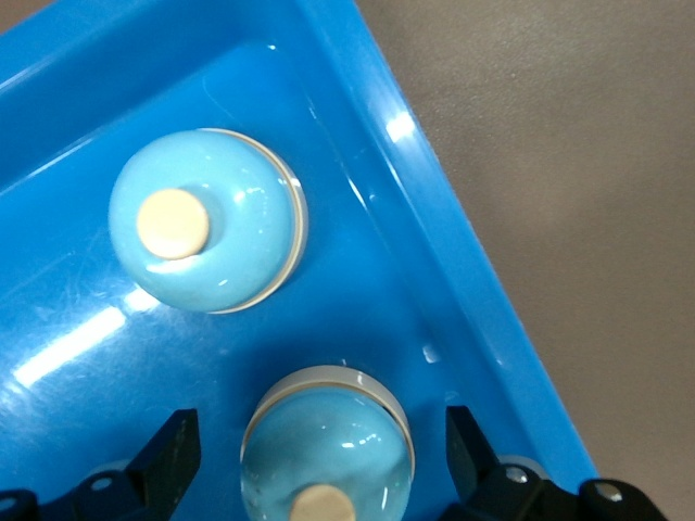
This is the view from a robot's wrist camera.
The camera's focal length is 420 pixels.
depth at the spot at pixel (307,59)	0.138 m.
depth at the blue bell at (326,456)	0.123 m.
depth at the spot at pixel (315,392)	0.136 m.
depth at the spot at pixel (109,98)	0.144 m.
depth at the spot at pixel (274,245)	0.130 m.
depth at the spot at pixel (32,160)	0.153 m.
